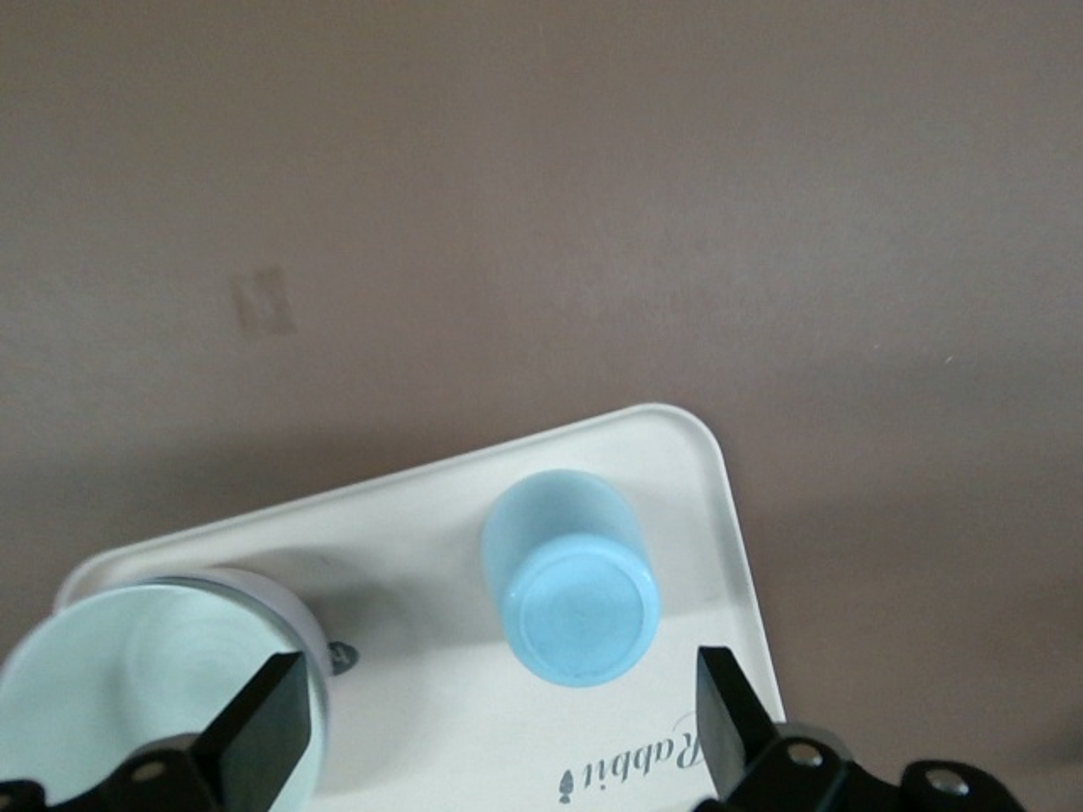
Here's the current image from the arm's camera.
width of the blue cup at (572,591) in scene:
5.6 centimeters
